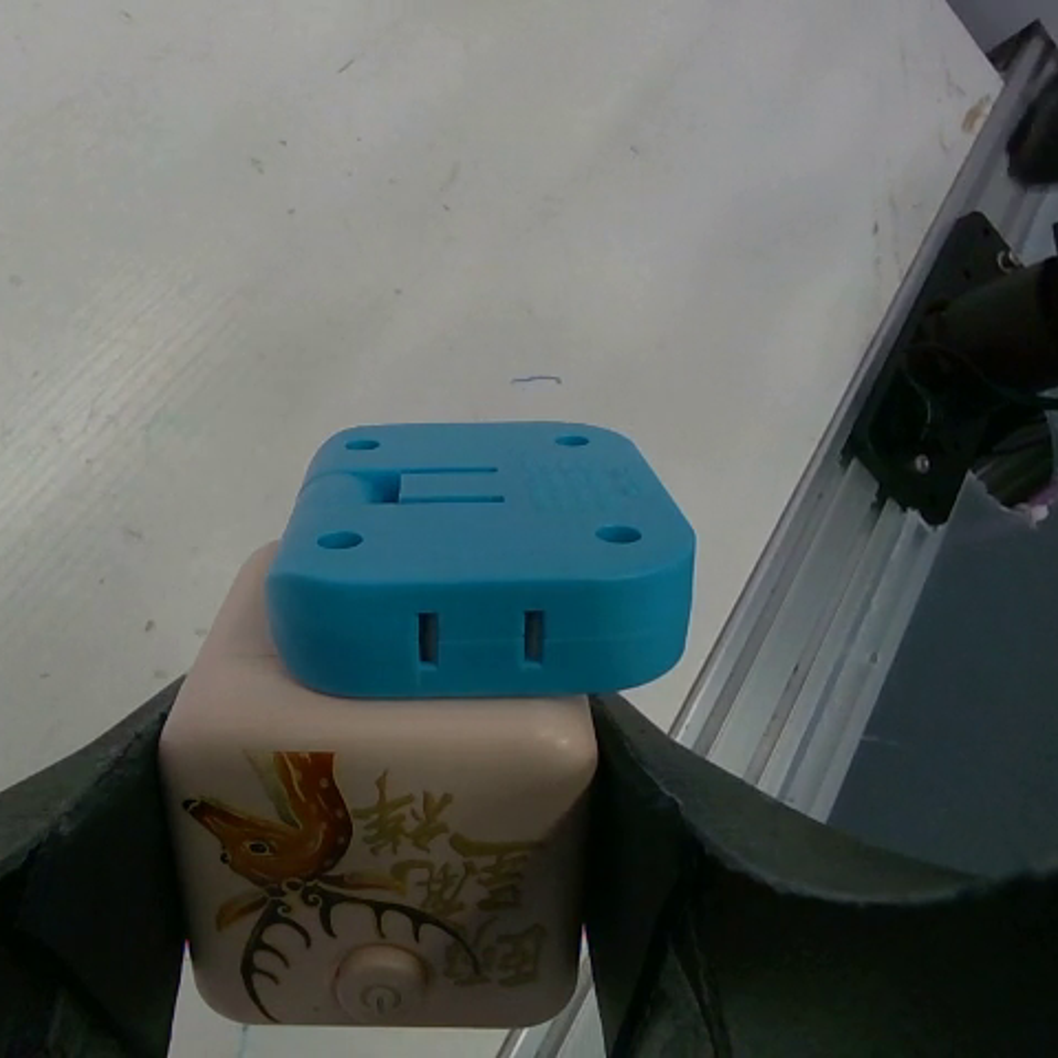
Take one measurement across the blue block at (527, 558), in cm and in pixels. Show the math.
Physical span ≈ 5.1 cm
Opposite edges: (273, 563), (692, 556)
Apparent span = √((692 − 273)² + (563 − 556)²) = 419 px
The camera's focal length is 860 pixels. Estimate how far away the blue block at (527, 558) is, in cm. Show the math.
Distance from the camera = focal length × physical span ÷ apparent span = 860 × 5.1 ÷ 419 = 10.5 cm
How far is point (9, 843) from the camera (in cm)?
7.8
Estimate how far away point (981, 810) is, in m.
0.429
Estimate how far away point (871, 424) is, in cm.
42.6
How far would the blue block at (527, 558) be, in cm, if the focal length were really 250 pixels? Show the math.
Distance from the camera = focal length × physical span ÷ apparent span = 250 × 5.1 ÷ 419 = 3.0 cm
